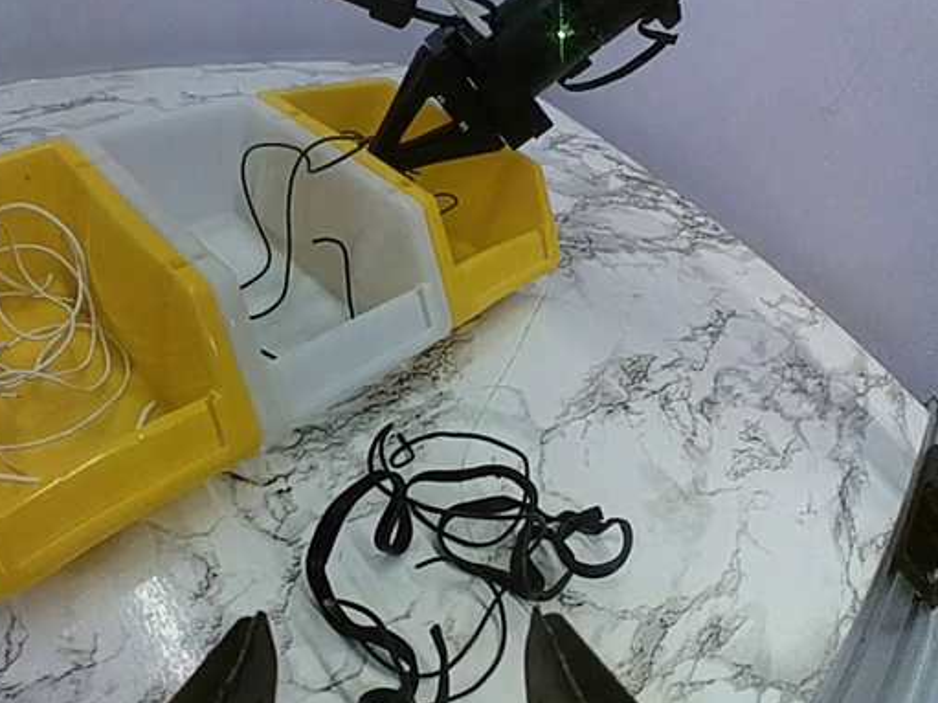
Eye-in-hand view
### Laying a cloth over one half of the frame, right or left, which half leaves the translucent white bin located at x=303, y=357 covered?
Left

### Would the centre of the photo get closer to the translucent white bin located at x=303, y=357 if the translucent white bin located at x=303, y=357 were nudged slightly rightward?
Yes

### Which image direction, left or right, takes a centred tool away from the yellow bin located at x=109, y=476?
Right

